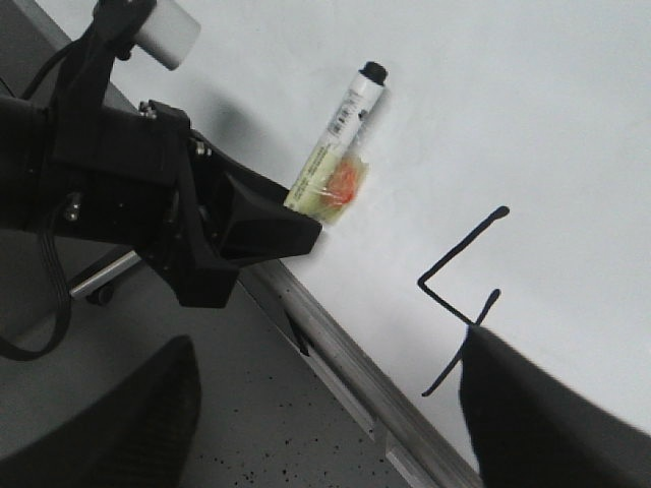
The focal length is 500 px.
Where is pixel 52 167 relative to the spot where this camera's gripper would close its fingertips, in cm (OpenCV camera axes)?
(-10.8, -5.7, 7.7)

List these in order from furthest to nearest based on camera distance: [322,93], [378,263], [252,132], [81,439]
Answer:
[252,132] → [322,93] → [378,263] → [81,439]

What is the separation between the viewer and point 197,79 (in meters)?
0.370

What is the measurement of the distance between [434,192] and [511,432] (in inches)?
7.28

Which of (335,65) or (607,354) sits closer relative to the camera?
(607,354)

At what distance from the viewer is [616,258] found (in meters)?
0.214

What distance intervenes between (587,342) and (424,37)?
16.9cm

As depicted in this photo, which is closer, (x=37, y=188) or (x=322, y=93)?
(x=37, y=188)

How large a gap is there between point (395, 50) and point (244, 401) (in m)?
1.007

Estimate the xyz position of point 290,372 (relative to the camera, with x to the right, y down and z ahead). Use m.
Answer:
(-0.089, 0.317, 1.135)

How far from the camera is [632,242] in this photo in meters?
0.211

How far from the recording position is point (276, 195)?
296 millimetres

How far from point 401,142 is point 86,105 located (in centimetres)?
15.4

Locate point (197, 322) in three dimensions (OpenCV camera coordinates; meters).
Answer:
(-0.327, 0.222, 1.240)

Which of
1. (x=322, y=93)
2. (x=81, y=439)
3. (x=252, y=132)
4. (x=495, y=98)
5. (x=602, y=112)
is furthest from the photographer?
(x=252, y=132)

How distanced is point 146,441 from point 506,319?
19.6cm

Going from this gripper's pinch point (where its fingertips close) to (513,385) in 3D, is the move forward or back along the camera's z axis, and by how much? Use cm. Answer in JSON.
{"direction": "back", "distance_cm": 3.1}

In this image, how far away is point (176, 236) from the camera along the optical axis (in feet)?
0.678

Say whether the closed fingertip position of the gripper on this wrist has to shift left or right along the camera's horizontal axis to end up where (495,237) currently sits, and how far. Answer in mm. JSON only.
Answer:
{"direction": "right", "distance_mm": 80}

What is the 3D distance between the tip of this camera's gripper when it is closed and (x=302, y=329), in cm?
19.5

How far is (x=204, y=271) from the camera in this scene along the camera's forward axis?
19.5cm

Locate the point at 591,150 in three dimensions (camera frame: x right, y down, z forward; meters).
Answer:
(0.114, -0.036, 0.219)

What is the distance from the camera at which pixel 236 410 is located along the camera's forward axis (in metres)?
1.123

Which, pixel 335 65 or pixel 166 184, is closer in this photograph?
pixel 166 184

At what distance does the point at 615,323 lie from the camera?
0.706 feet

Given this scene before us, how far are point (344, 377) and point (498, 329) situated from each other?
0.095 metres

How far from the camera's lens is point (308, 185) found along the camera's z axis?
0.277 meters
